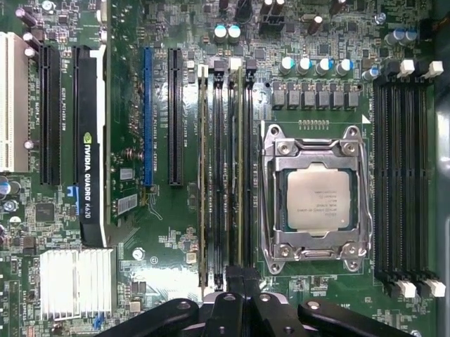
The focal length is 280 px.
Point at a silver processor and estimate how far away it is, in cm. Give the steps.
Pixel: (317, 201)
Edge pixels: (318, 163), (318, 235)
Apparent size = 235 − 163 = 72 px
Real size ≈ 4.9 cm
Distance = focal length × real size ÷ apparent size = 280 × 4.9 ÷ 72 = 19.1 cm
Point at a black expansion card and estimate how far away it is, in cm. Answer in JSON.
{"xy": [91, 141], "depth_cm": 11.8}
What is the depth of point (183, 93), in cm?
18.9
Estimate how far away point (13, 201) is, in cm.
18.0
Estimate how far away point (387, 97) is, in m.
0.195
